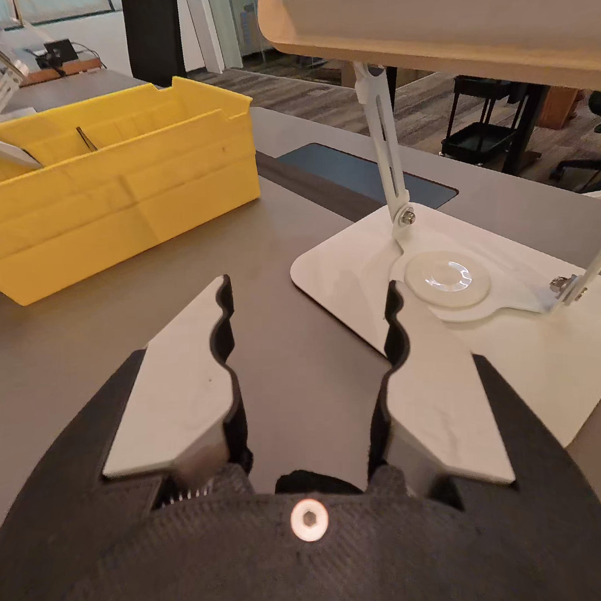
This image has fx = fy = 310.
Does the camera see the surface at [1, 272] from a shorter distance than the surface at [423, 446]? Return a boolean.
false
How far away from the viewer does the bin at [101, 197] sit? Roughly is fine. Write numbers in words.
two hundred eighty-three millimetres
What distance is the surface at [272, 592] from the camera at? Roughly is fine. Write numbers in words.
forty-one millimetres
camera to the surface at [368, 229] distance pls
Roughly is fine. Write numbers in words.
three hundred five millimetres
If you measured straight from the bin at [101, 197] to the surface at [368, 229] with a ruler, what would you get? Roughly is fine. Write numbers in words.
two hundred forty-seven millimetres
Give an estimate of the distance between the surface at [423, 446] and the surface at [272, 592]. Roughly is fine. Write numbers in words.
thirty-eight millimetres
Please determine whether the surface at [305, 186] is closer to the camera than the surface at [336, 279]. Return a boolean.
false
